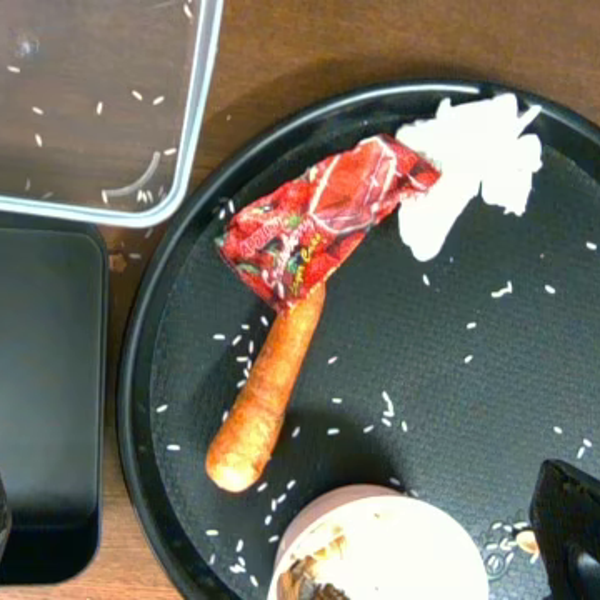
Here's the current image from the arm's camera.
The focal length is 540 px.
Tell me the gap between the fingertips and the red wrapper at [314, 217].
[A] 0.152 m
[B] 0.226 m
B
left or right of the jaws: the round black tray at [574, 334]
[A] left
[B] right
B
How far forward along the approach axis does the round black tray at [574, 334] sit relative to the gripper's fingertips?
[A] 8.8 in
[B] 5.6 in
A
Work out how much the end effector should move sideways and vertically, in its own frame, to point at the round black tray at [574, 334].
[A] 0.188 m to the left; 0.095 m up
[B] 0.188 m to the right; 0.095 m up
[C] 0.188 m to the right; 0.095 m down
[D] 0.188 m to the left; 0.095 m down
C
